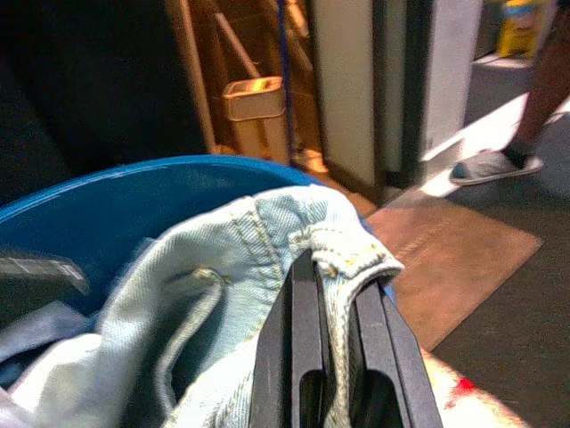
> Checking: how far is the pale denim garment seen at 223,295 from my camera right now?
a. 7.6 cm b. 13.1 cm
b
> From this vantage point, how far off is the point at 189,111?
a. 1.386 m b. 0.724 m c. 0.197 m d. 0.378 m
d
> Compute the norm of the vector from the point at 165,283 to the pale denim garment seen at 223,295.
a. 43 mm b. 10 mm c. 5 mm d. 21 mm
d
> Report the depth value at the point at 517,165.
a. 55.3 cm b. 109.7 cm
b
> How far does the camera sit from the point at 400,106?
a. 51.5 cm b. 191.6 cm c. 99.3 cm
c
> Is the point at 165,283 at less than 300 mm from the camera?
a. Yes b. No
a
